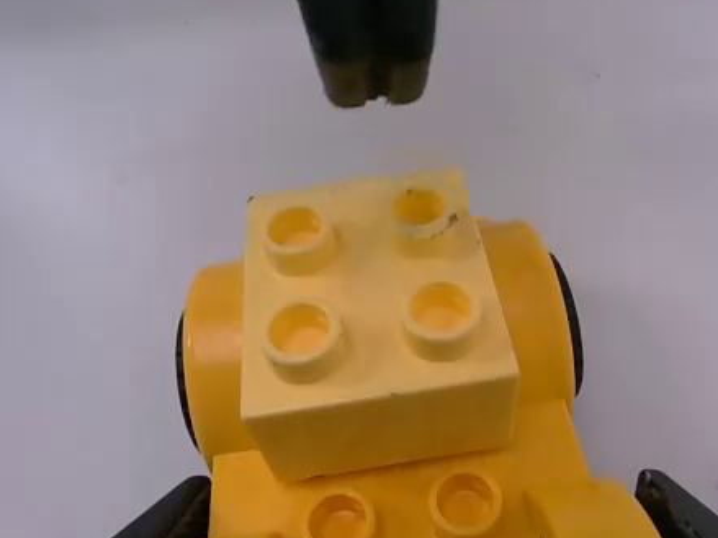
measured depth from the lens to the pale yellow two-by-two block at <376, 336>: 3.1 inches
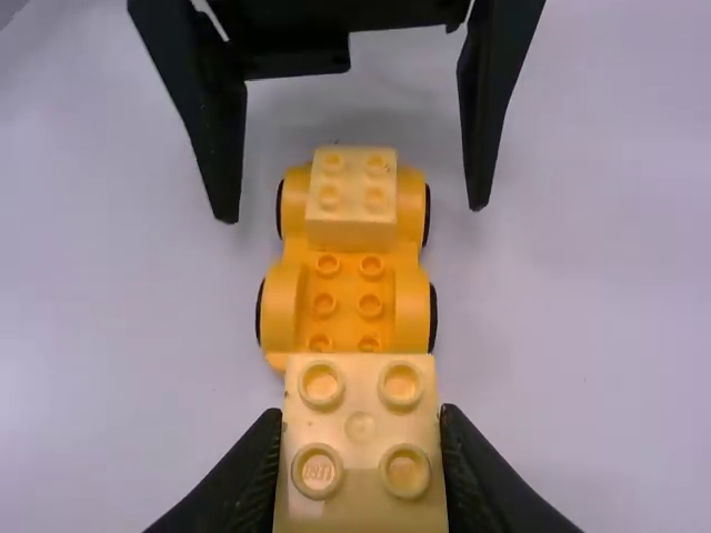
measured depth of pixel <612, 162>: 8.6 inches
